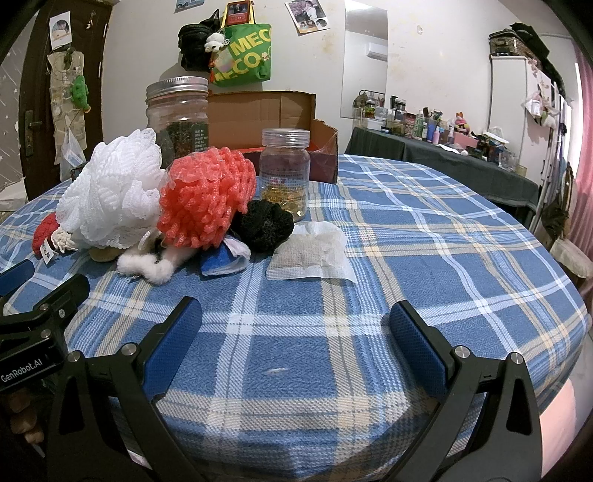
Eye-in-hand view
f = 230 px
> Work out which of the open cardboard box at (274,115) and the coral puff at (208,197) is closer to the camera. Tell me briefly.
Closer: the coral puff
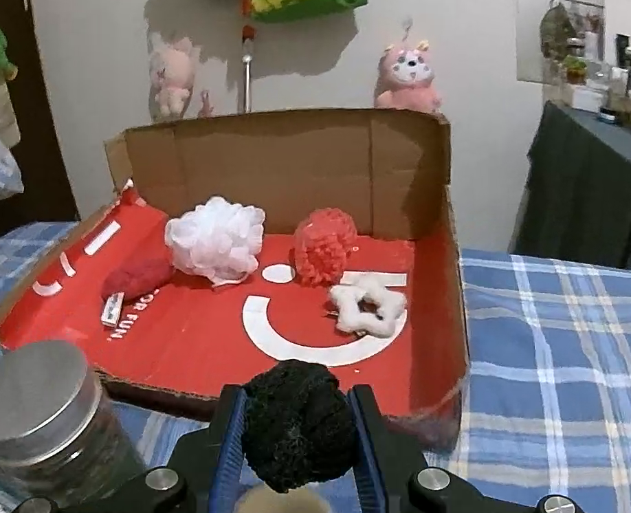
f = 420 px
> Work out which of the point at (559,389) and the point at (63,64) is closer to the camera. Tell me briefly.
Closer: the point at (559,389)
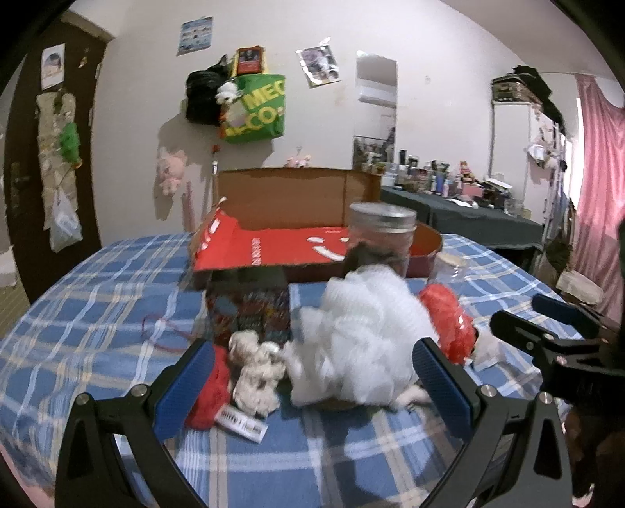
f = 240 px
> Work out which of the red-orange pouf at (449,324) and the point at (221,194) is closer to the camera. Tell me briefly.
Closer: the red-orange pouf at (449,324)
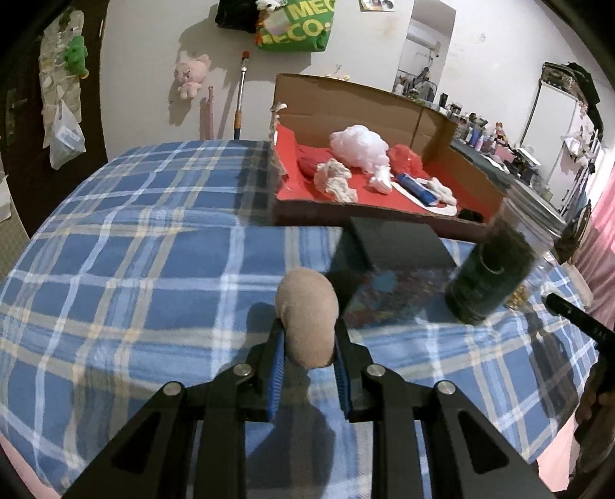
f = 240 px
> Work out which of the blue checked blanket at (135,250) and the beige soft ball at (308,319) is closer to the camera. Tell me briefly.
Closer: the beige soft ball
